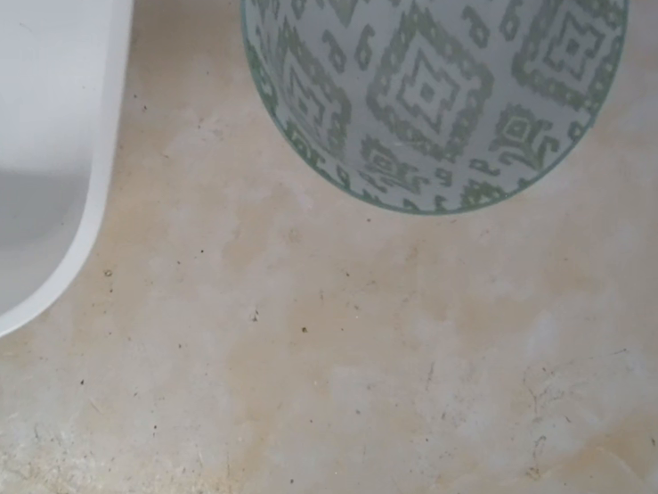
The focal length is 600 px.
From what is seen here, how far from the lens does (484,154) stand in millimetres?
212

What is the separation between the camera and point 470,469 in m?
0.272

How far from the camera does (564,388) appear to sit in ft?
0.902

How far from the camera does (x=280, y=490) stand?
0.256 meters

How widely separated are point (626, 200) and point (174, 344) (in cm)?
19.2

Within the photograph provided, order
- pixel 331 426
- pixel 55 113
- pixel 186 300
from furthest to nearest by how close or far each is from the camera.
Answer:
pixel 331 426, pixel 186 300, pixel 55 113

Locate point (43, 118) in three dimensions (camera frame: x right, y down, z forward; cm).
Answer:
(-10.8, -4.5, 20.9)

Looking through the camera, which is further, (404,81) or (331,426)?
(331,426)

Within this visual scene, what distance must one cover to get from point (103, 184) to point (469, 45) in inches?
5.68

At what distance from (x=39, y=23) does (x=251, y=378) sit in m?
0.152

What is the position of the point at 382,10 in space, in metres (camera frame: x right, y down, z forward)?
(0.019, -0.083, 0.225)

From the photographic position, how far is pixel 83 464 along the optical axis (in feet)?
0.775

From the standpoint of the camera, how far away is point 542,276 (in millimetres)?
265

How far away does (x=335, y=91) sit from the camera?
0.724ft

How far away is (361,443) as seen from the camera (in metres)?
0.260

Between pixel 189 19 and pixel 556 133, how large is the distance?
0.438ft

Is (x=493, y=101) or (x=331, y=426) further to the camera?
(x=331, y=426)

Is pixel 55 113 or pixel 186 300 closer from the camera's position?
pixel 55 113

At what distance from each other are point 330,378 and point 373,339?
2.3cm

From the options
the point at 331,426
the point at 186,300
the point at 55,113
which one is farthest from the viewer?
the point at 331,426

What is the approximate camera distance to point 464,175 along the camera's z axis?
20.5 cm

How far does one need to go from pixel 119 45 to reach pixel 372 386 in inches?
6.41

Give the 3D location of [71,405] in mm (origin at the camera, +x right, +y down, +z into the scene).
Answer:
(-103, 58, 231)
